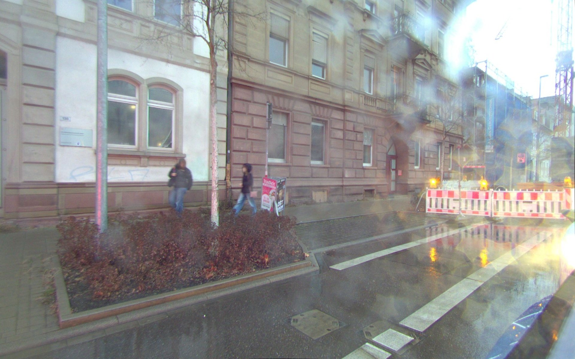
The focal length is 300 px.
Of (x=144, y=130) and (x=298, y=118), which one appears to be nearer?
(x=144, y=130)

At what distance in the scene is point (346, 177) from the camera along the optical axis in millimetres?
13995

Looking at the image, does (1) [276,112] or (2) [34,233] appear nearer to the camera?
(2) [34,233]

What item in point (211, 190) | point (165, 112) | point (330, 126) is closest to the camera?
point (165, 112)

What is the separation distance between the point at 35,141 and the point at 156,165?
9.06 ft

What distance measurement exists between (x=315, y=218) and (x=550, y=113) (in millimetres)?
57565

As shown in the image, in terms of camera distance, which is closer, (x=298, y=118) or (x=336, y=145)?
(x=298, y=118)

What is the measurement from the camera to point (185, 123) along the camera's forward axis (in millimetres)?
9178

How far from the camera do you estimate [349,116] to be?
14.0 m

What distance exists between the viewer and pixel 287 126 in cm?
1193

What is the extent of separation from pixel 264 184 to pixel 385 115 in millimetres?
10171

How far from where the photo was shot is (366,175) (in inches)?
587

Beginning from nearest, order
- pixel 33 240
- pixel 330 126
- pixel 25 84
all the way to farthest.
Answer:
pixel 33 240 < pixel 25 84 < pixel 330 126

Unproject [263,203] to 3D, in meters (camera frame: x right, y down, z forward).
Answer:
(-0.54, 0.73, 8.21)

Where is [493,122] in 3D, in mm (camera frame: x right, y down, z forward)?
(15572, -3837, 22097)

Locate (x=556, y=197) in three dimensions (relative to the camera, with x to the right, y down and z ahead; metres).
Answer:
(9.20, 0.70, 10.00)

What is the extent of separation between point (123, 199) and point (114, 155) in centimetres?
117

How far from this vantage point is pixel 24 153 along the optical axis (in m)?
6.73

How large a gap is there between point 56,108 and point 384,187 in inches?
556

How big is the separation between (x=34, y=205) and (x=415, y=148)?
1798cm

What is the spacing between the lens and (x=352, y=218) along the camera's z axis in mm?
9808

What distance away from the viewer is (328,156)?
13314mm

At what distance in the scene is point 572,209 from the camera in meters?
9.96
